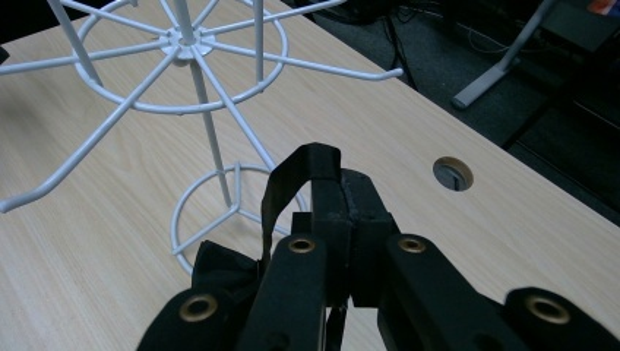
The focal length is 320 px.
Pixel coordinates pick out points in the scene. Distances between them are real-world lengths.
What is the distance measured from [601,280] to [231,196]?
40.0 centimetres

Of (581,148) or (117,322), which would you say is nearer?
(117,322)

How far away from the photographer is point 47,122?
0.377 metres

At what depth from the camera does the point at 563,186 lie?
1215mm

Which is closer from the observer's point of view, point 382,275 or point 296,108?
point 382,275

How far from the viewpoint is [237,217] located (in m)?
0.332

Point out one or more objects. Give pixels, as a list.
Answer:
- bow (220,269)

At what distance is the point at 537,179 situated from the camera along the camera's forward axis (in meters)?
0.394

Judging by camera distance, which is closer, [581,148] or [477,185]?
[477,185]

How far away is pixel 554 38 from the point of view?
5.208ft

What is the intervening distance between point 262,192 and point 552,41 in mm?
1916

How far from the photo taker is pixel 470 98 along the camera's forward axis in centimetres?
138.0

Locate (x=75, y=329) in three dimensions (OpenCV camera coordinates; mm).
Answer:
(-196, 130, 265)

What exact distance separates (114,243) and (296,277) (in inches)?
12.21

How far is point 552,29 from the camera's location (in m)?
1.337

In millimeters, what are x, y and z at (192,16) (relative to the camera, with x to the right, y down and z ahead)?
(-189, -256, 511)

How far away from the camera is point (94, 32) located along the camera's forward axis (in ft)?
1.546

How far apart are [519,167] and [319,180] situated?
0.402 meters
